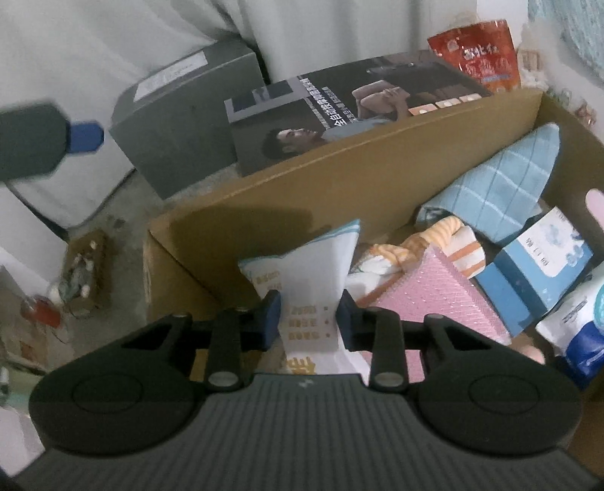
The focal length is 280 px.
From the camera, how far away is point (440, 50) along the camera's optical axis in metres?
0.93

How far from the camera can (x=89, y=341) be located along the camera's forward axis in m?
0.81

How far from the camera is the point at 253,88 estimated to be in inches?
33.89

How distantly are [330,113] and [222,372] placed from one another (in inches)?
18.73

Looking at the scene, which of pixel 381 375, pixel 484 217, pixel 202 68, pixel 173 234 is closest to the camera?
pixel 381 375

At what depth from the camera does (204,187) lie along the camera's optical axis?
1.10 meters

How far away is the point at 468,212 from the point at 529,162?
89 mm

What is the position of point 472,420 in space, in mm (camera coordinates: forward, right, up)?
(39, 33, -38)

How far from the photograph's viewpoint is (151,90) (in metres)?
0.81

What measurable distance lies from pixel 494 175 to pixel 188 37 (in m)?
1.21

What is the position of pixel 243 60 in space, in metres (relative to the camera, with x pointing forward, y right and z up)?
(0.768, -0.201, 0.546)

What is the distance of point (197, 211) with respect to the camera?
0.533 ft

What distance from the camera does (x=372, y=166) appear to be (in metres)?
0.19

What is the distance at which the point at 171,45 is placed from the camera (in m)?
0.89

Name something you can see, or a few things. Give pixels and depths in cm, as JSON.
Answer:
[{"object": "blue checked cloth", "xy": [502, 192], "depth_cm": 21.8}, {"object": "orange striped cloth", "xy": [441, 241], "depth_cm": 20.1}, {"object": "blue tissue box", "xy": [539, 264], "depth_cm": 19.3}, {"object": "cardboard box", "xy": [339, 159], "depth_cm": 17.9}, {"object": "grey case", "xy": [189, 113], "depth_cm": 84.4}]

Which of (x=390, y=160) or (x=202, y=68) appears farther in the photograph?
(x=202, y=68)

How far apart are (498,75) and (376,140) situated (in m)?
1.26

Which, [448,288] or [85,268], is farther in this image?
[85,268]
